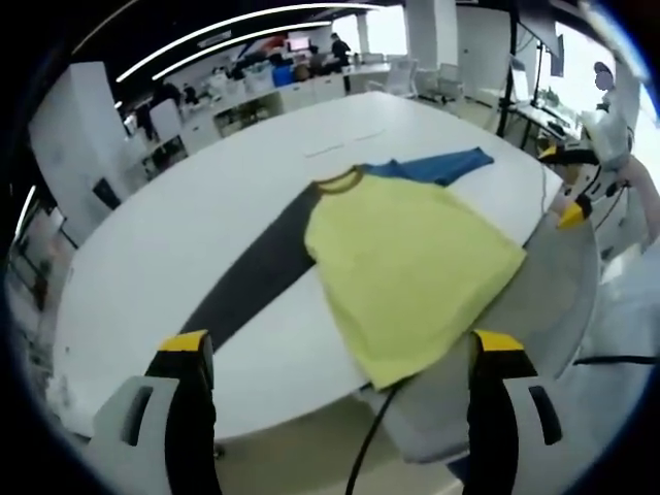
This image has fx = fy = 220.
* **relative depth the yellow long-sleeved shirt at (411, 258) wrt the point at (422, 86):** -244.1 cm
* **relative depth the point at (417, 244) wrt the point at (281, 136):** -42.5 cm
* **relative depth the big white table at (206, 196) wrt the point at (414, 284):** 26.6 cm
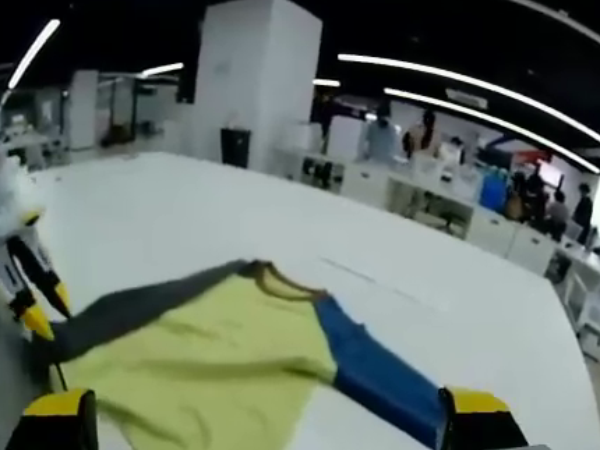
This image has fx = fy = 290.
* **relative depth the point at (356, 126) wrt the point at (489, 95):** -222.4 cm
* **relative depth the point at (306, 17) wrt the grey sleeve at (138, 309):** 257.4 cm
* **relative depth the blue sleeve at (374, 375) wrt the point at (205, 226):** -39.4 cm
